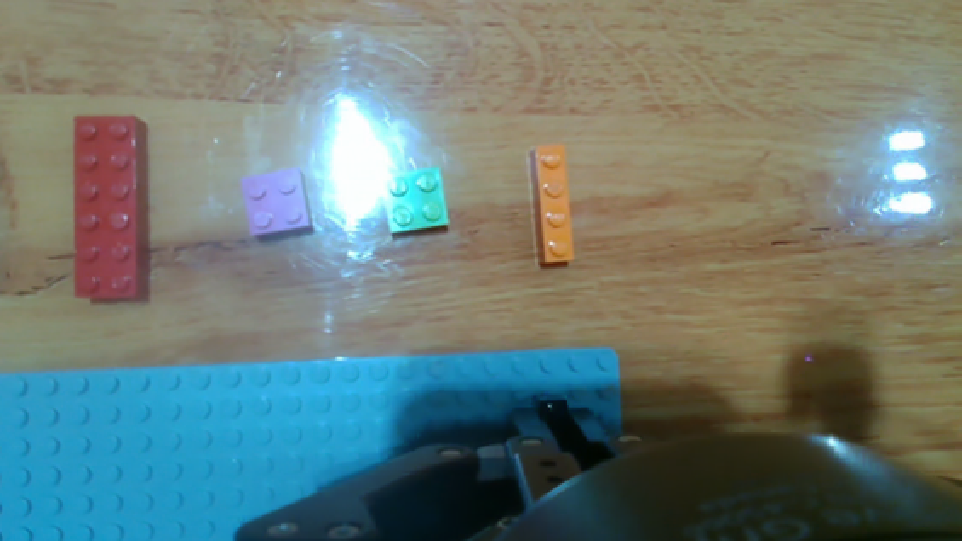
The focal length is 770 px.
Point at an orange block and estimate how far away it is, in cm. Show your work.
Position in the image: (547, 153)
Opposite edges: (546, 145), (557, 262)
Size in the image = sqrt((557 - 546)**2 + (262 - 145)**2) = 118 px
Physical size ~ 3.3 cm
Distance = focal length * physical size / size in the image = 770 * 3.3 / 118 = 21.5 cm
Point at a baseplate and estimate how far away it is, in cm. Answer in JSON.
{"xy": [101, 466], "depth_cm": 20.8}
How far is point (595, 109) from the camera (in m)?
0.221
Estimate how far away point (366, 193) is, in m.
0.217
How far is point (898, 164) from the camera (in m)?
0.225
